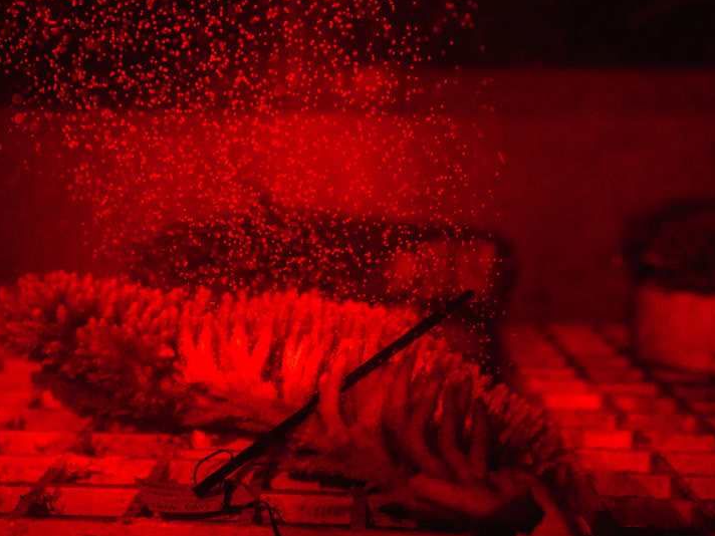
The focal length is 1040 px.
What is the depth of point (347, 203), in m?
0.615
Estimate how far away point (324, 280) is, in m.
0.591
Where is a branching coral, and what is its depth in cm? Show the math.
Position in the image: (280, 373)
Edge pixels: (3, 304), (558, 458)
Span in pixels = sqrt((558 - 3)**2 + (458 - 304)**2) = 576 px
True span ~ 26.5 cm
Depth = focal length * true span / span in pixels = 1040 * 26.5 / 576 = 47.8 cm
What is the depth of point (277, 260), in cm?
59.5
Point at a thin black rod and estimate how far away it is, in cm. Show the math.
Position in the image: (313, 402)
Edge pixels: (196, 492), (473, 291)
Span in pixels = sqrt((473 - 196)**2 + (492 - 291)**2) = 342 px
True span ~ 14.7 cm
Depth = focal length * true span / span in pixels = 1040 * 14.7 / 342 = 44.7 cm
